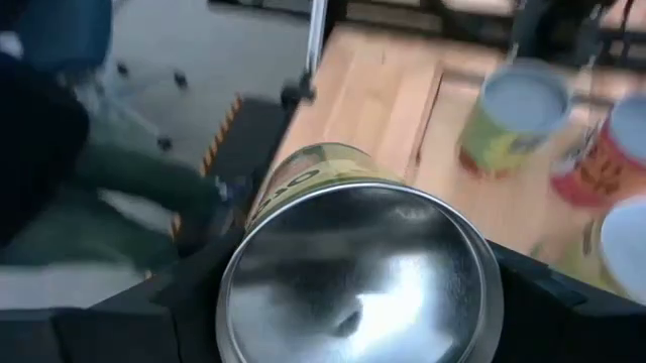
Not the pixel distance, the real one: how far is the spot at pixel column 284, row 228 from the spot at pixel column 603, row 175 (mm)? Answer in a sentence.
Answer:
In the real scene, the spot at pixel column 284, row 228 and the spot at pixel column 603, row 175 are separated by 273 millimeters, point to point.
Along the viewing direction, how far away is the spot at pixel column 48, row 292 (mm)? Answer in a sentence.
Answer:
The distance from the camera to the spot at pixel column 48, row 292 is 1299 millimeters.
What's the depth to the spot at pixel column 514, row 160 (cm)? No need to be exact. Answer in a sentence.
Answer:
The distance between the lens and the spot at pixel column 514, row 160 is 28 centimeters.
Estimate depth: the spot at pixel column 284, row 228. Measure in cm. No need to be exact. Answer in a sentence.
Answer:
The spot at pixel column 284, row 228 sits 9 centimeters from the camera.
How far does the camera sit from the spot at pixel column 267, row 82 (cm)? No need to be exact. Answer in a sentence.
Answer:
In this image, the depth of the spot at pixel column 267, row 82 is roughly 163 centimeters.
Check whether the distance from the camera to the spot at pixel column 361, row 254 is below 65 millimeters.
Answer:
no
